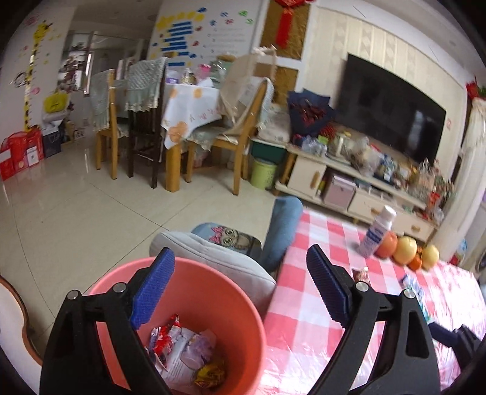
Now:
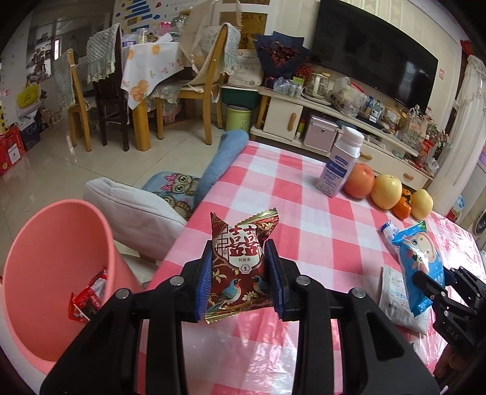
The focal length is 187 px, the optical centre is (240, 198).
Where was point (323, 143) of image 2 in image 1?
[342, 201]
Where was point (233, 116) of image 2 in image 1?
[259, 169]
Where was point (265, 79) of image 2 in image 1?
[293, 136]
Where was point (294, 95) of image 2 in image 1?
[319, 154]
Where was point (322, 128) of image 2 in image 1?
[342, 187]
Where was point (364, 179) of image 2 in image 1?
[391, 243]
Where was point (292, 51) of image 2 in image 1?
[319, 110]
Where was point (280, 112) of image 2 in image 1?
[305, 170]
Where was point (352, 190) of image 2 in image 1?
[381, 252]
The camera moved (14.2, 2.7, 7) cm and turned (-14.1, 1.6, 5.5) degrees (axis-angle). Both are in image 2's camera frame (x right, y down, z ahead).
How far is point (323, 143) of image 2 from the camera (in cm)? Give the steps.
In image 1: (342, 201)
Lens distortion: too large to triangulate
Depth by eye ≈ 124.7 cm
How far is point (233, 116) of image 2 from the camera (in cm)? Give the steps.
In image 1: (259, 169)
Lens distortion: too large to triangulate
Depth by eye ≈ 140.1 cm
